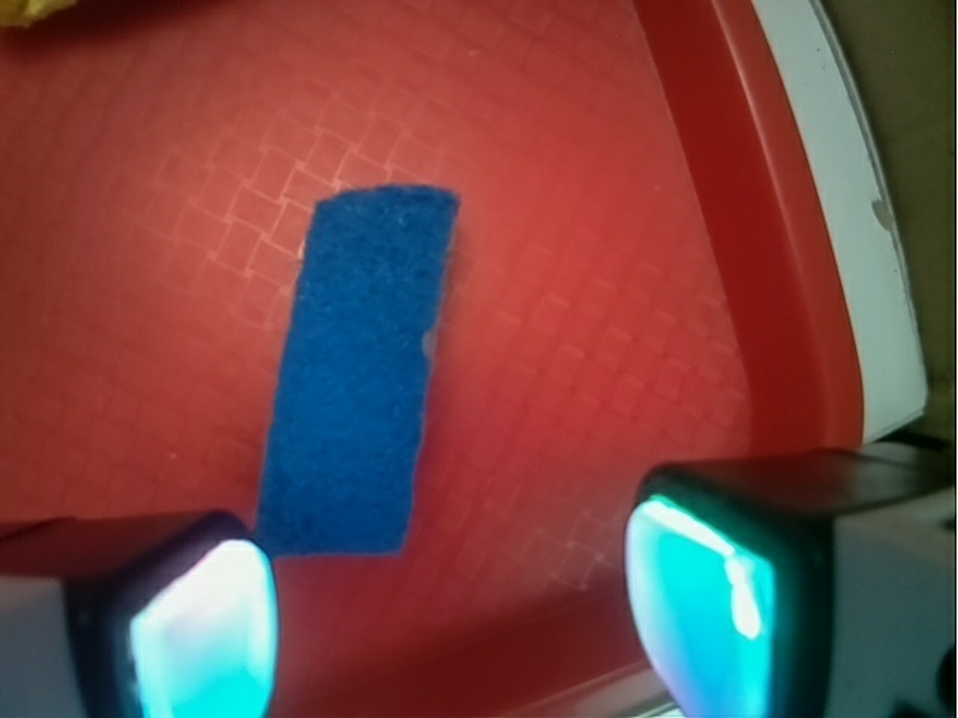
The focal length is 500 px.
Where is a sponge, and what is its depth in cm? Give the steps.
Position in the image: (354, 373)
Opposite edges: (327, 553), (383, 188)
Size in the image = sqrt((383 - 327)**2 + (553 - 188)**2) = 369 px
Physical size ~ 6.7 cm
Depth = focal length * physical size / size in the image = 500 * 6.7 / 369 = 9.1 cm
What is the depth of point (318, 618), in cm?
10.7
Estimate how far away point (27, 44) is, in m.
0.089
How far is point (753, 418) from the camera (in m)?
0.117
